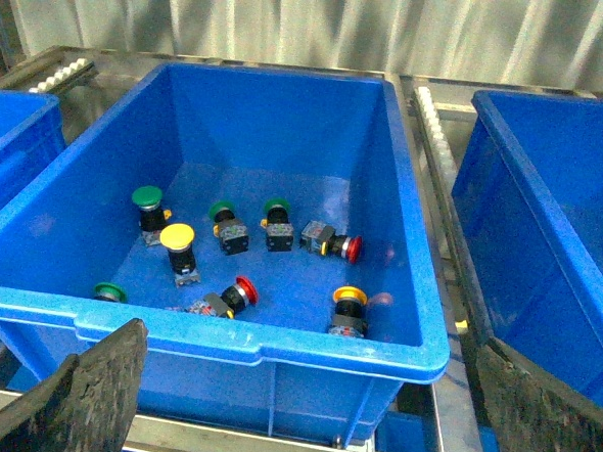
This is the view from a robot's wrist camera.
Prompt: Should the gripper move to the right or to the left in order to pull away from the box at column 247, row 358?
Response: right

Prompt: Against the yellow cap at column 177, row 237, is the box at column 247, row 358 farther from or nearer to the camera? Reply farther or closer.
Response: closer

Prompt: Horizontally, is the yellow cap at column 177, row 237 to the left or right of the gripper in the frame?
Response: left

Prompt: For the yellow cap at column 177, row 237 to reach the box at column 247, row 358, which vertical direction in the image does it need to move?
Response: down

